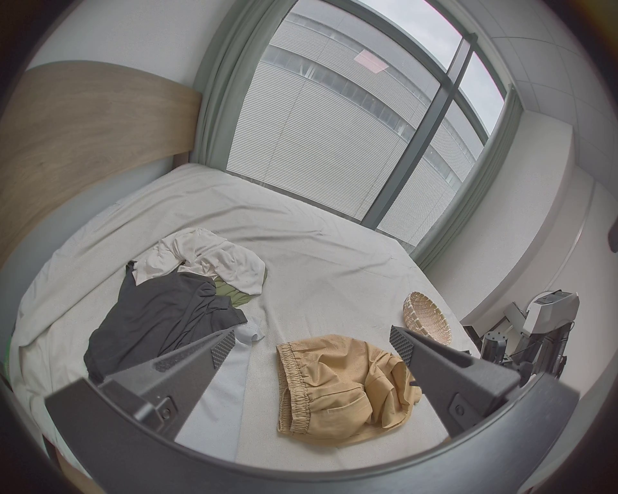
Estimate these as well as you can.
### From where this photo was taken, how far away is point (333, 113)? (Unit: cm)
101.2

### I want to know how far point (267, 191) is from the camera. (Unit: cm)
108.2

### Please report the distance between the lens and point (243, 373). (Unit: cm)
26.3

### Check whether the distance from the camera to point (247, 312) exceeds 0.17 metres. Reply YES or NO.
YES

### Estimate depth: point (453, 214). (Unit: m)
1.416

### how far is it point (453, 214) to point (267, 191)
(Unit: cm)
185.3

